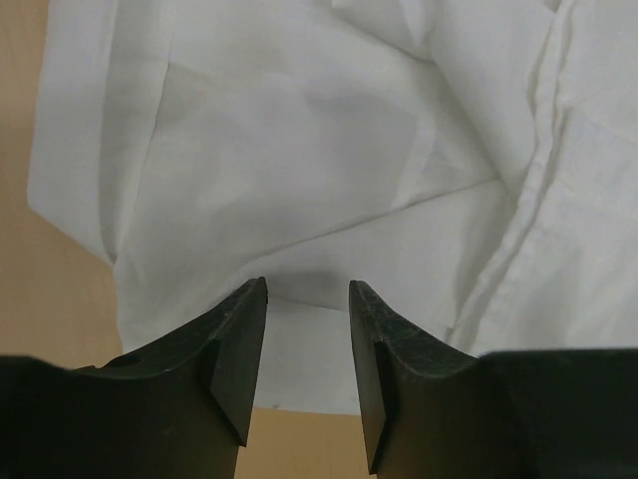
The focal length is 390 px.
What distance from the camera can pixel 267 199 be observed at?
0.15 meters

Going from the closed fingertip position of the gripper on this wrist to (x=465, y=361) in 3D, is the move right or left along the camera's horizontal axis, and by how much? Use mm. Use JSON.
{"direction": "right", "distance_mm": 33}

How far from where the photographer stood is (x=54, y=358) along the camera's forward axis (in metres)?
0.17

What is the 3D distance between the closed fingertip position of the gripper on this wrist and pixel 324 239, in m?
0.02

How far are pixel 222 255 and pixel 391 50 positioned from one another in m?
0.10

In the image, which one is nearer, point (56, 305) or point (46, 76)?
point (46, 76)

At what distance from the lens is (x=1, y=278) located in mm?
153

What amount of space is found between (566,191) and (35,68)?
0.20 m

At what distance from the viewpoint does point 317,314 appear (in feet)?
0.57

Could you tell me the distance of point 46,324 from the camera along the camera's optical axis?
16.1 centimetres

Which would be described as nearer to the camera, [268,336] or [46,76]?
[46,76]

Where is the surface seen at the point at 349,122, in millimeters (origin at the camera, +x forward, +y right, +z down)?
(146, 10, -46)

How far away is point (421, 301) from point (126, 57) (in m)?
0.15

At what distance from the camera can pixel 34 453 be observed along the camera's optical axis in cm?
3.5

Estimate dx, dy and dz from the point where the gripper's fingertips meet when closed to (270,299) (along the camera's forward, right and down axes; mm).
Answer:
(19, -16, 7)

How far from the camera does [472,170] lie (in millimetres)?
156

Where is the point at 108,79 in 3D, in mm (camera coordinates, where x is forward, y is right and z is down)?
(139, -77, -60)

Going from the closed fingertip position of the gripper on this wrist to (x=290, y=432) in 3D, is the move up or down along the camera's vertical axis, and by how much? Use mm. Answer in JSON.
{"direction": "down", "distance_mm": 78}

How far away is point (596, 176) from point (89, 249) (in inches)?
8.10

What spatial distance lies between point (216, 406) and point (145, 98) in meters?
0.12

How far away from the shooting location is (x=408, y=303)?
17.5 centimetres

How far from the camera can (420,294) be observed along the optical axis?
0.17 meters

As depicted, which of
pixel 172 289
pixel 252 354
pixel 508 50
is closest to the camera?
pixel 252 354

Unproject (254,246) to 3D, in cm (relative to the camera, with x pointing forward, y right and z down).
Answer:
(15.9, -2.7, 0.1)

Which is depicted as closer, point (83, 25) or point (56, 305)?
point (83, 25)

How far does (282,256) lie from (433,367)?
0.10 metres

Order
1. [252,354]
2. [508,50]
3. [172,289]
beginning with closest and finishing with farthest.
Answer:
1. [252,354]
2. [508,50]
3. [172,289]
